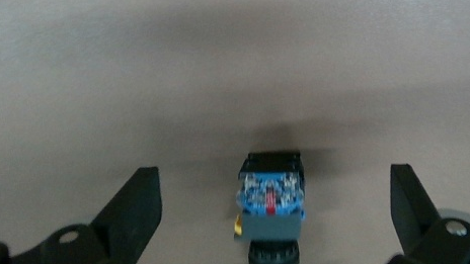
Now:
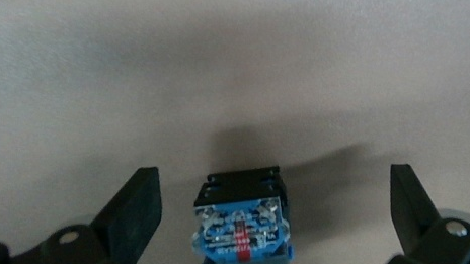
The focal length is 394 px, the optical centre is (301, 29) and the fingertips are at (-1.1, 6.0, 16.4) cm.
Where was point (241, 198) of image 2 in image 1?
[272, 170]
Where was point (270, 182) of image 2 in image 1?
[293, 163]
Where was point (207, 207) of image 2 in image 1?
[248, 174]
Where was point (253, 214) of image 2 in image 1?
[280, 183]
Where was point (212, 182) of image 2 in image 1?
[251, 159]
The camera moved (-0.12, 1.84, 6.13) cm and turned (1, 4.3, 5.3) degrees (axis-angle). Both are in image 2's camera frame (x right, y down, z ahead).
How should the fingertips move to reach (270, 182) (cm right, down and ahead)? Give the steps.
In image 1: (293, 163)
Lens distortion: small
Corrected for the turn = (293, 163) rotated by (-1, -4.3, -5.3) degrees = (276, 173)
Disparity in y = 173 − 182 = -9 px, too small to triangulate
Estimated depth ≈ 15.8 cm
Right of the camera = (x − centre x) × depth ÷ focal length = (270 − 301) × 15.8 ÷ 394 = -1.2 cm
Down from the camera = (y − centre y) × depth ÷ focal length = (182 − 29) × 15.8 ÷ 394 = 6.1 cm
Offset = (right, down, depth) − fingertips = (-1.2, 6.1, 15.8) − (-1.1, 6.0, 16.4) = (-0.1, 0.1, -0.6) cm
If I closed now, would that point be between the fingertips? yes
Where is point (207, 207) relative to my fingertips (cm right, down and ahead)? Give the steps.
In image 1: (248, 174)
Lens distortion: small, but there's too little parallax to triangulate reliably
Estimated depth ≈ 14.6 cm
Right of the camera = (x − centre x) × depth ÷ focal length = (207 − 301) × 14.6 ÷ 394 = -3.5 cm
Down from the camera = (y − centre y) × depth ÷ focal length = (207 − 29) × 14.6 ÷ 394 = 6.6 cm
Offset = (right, down, depth) − fingertips = (-3.5, 6.6, 14.6) − (-1.1, 6.0, 16.4) = (-2.4, 0.6, -1.8) cm
If I closed now, would that point be between the fingertips? maybe
